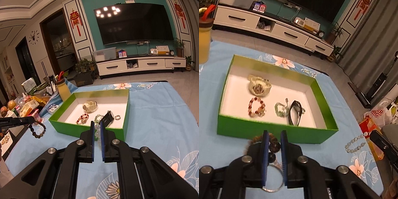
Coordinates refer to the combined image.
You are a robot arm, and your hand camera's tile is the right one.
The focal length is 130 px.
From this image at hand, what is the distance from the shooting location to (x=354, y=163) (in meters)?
0.383

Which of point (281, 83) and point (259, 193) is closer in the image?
point (259, 193)

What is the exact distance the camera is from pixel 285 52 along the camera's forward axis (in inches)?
72.43

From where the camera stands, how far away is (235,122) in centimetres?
20.3

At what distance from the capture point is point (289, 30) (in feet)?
5.853

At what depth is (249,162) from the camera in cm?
7.1

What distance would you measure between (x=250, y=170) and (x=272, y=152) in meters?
0.051

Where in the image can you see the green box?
[273, 130]

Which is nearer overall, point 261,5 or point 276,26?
point 261,5

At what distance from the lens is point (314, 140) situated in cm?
32.7

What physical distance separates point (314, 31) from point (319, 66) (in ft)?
2.192

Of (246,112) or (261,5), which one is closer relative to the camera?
(246,112)

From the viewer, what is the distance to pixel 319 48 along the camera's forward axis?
2.216m

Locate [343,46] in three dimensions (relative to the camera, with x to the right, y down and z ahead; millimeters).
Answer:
(1055, -1172, 2677)

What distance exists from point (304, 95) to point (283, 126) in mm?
251

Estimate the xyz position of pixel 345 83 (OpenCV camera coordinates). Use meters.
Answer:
(0.871, -0.283, 2.302)

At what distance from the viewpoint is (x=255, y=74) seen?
377 mm

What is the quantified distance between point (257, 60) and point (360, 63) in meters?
2.600
